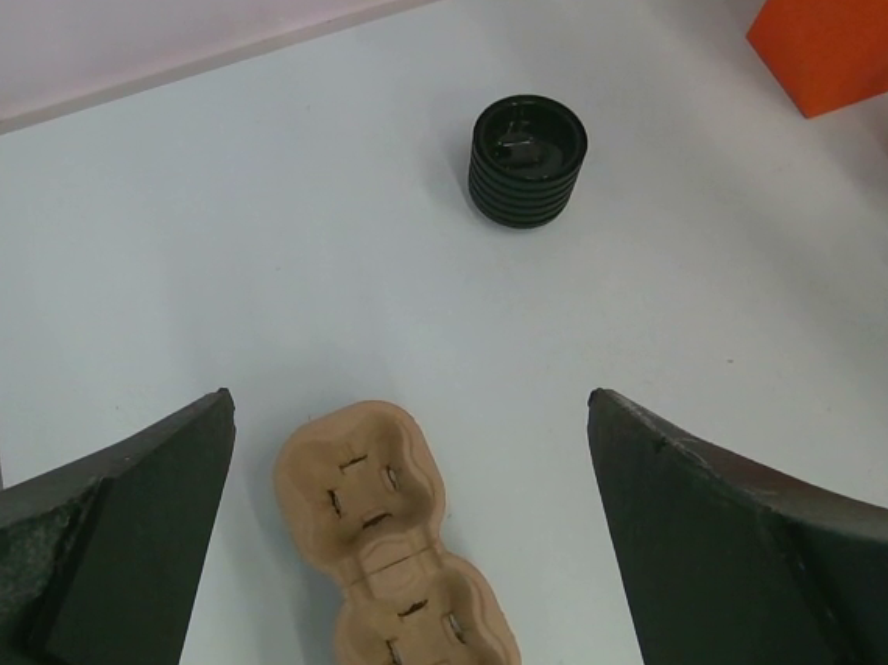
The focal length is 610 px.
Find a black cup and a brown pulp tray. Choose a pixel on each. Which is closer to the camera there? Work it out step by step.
Black cup: at (528, 139), depth ≈ 50.4 cm
Brown pulp tray: at (421, 633), depth ≈ 40.5 cm
Compare the depths: 40.5 < 50.4
Closer: brown pulp tray
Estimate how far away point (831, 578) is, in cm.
6.3
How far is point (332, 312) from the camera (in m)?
0.51
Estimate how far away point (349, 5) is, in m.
0.63
